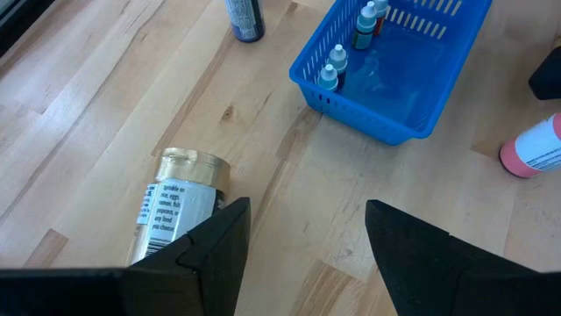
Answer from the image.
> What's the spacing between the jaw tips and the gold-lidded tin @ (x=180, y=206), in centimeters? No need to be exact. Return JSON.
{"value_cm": 11}
